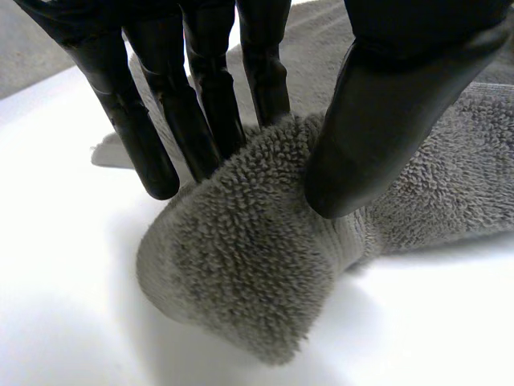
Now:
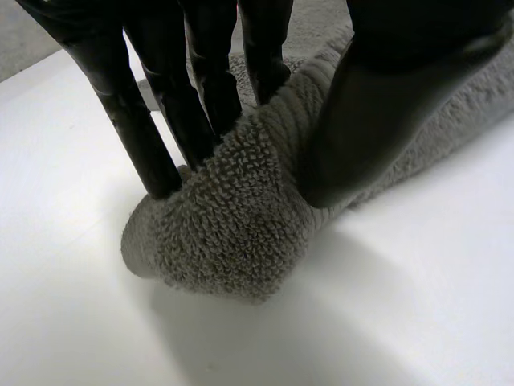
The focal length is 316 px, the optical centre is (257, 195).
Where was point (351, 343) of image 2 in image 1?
out of view
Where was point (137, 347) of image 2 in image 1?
out of view
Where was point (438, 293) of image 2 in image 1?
out of view
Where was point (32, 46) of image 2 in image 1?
[11, 77]
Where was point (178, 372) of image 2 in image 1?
out of view
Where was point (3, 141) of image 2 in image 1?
out of view
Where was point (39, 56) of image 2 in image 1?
[18, 87]
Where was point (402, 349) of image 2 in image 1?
out of view
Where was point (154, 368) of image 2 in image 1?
out of view
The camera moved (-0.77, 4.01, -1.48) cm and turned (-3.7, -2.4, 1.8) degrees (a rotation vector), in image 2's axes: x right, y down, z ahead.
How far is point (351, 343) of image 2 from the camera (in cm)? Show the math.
In image 1: out of view, so can't triangulate
Depth by eye ≈ 17.0 cm
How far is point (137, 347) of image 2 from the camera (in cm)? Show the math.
In image 1: out of view, so can't triangulate
Depth by eye ≈ 19.4 cm
